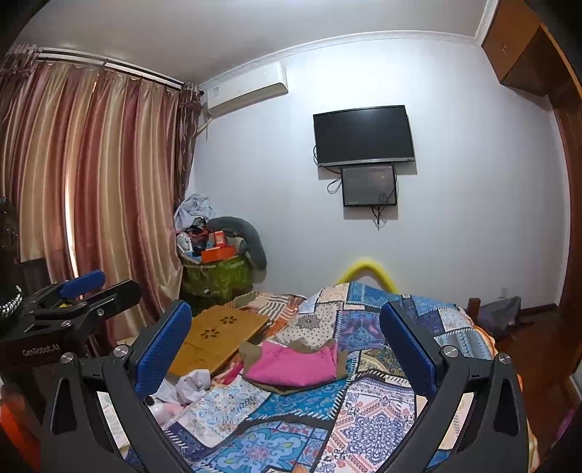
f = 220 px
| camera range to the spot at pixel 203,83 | 7 ft |
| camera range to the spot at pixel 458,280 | 4 ft |
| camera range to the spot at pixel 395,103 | 4 ft |
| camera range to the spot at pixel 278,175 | 6 ft |
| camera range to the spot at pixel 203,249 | 6 ft |
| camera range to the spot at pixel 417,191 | 5 ft |
